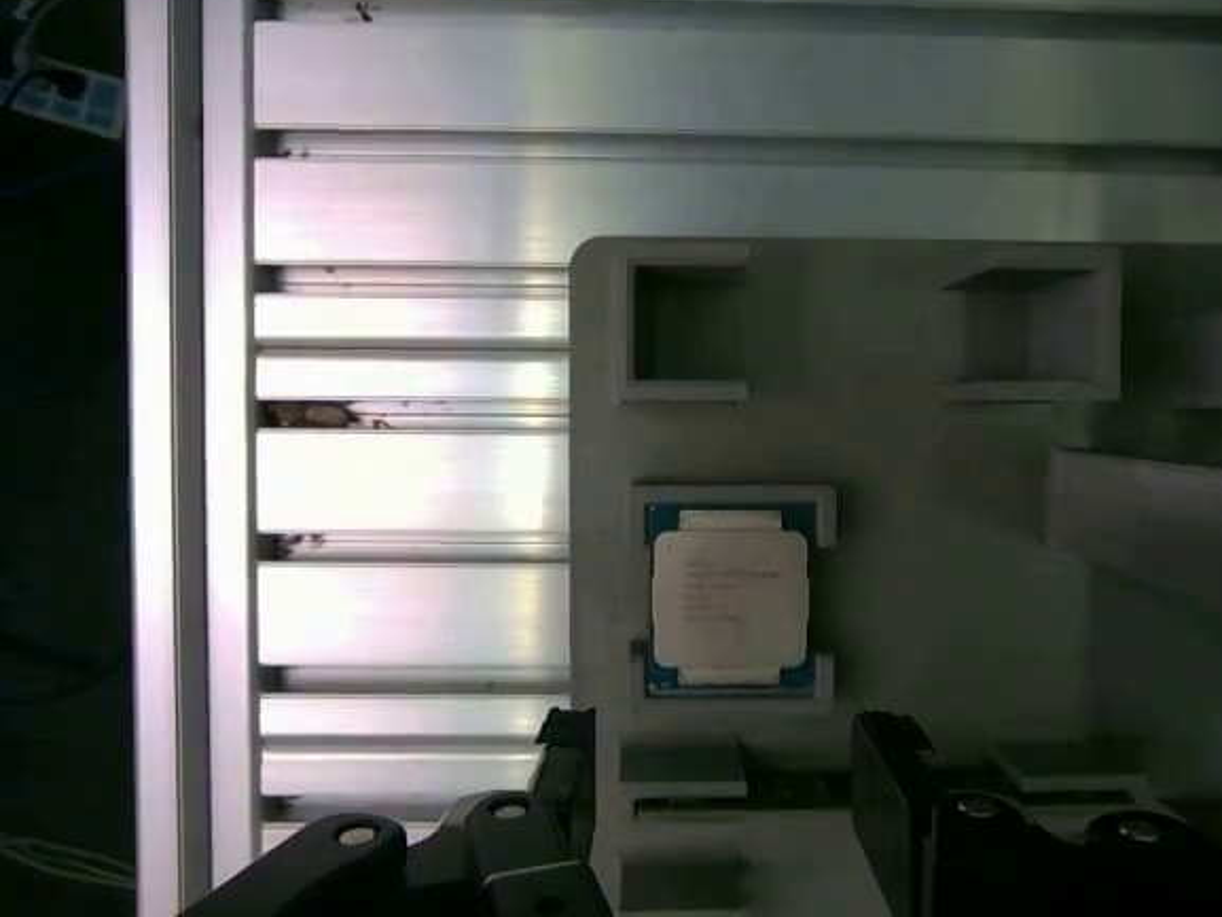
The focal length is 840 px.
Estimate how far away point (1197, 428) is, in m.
0.25
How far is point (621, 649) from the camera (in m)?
0.24
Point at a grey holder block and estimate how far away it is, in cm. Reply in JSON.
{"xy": [1038, 308], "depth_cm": 23.6}
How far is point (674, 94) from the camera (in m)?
0.24
